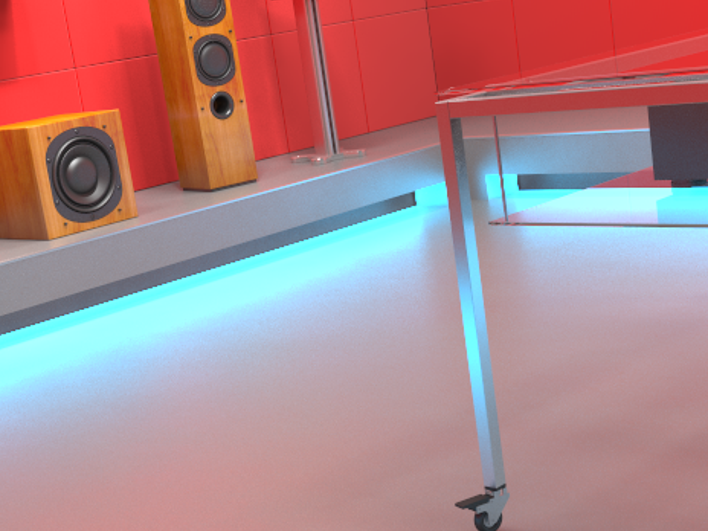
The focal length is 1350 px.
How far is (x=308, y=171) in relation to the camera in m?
5.05

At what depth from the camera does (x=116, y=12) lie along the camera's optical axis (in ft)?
16.9

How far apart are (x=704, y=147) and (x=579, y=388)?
0.85m

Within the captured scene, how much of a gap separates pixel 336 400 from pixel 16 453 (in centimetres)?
71

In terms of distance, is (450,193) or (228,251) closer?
(450,193)

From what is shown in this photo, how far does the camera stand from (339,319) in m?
3.71

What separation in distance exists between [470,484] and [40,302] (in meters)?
2.07

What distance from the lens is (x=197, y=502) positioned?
2.43m

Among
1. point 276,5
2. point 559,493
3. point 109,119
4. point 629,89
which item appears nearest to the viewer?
point 629,89

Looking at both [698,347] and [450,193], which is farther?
[698,347]

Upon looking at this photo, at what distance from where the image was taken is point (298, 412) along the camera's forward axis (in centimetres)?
290

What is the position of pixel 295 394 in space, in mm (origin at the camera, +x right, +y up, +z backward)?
(-133, -292, -3044)

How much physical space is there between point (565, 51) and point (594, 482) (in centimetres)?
391

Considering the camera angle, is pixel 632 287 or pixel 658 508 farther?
pixel 632 287

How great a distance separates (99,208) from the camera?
439 centimetres

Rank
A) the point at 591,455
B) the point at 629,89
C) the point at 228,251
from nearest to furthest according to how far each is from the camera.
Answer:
the point at 629,89, the point at 591,455, the point at 228,251

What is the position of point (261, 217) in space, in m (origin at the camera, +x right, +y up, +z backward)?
(-0.32, 0.16, -4.66)

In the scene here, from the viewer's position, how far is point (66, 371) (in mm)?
3572

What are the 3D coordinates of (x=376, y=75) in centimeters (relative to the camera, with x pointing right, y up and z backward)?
(10, 86, -618)

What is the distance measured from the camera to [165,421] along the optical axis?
297cm

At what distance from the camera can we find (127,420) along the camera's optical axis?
303 centimetres

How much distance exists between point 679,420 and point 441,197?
2954mm

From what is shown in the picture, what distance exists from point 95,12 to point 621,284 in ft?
7.99
